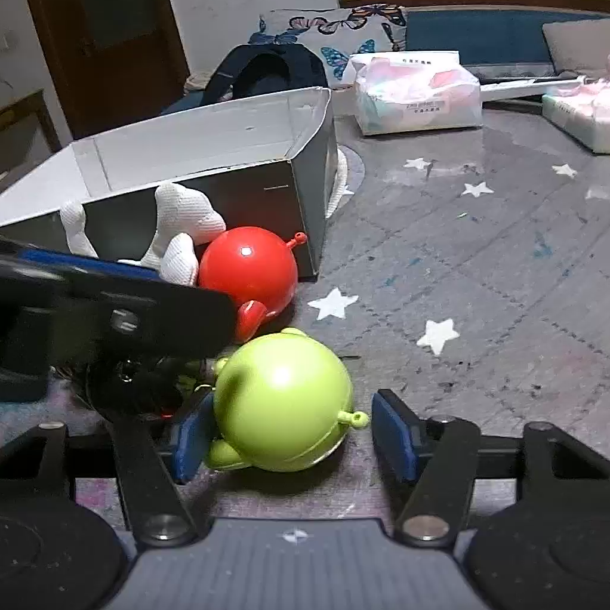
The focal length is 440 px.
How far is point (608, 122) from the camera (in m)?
0.30
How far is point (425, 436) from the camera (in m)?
0.10
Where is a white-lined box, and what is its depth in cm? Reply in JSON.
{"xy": [234, 145], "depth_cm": 40.4}
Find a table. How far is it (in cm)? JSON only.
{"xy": [563, 295], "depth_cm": 20.2}
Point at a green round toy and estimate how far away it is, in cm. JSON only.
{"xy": [283, 400], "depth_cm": 12.3}
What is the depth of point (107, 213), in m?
0.24
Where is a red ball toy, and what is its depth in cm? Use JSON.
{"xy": [249, 268], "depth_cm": 20.5}
